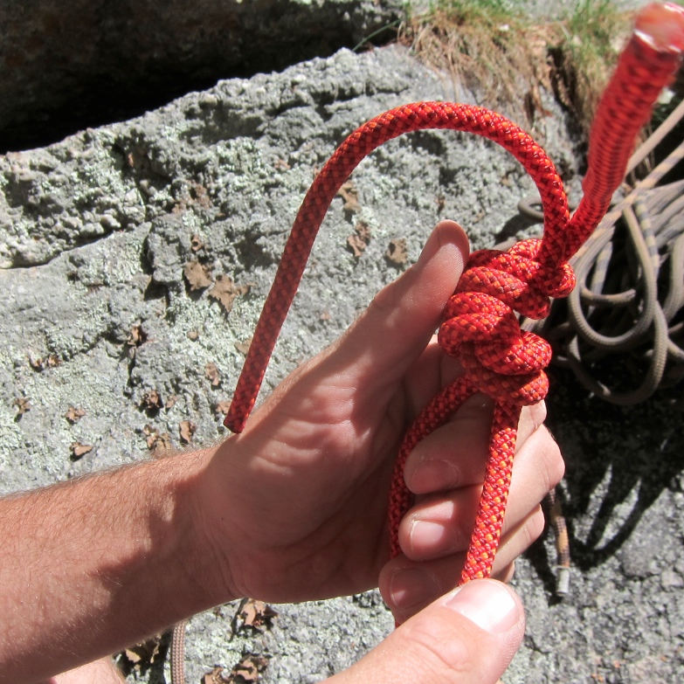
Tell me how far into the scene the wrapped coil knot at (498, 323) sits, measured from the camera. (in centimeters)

34.1 centimeters

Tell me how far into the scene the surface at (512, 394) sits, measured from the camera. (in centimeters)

35.0 centimeters

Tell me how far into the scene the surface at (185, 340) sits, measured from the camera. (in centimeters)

49.5 centimeters

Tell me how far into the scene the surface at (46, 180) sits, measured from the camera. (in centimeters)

49.0 centimeters

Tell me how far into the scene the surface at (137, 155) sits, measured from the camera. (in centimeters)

50.5 centimeters

